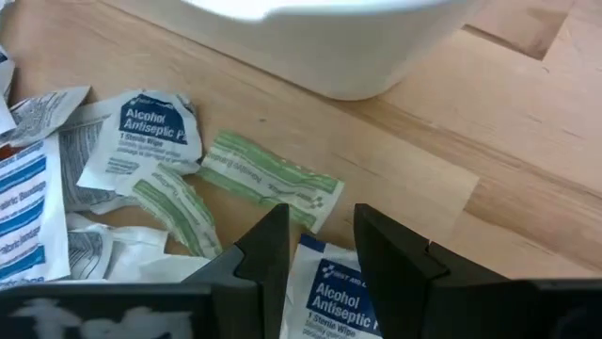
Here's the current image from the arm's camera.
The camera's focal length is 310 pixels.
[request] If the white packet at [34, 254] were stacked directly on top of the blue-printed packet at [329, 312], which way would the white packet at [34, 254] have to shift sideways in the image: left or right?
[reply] right
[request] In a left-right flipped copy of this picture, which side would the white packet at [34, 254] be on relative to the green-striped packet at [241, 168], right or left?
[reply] right
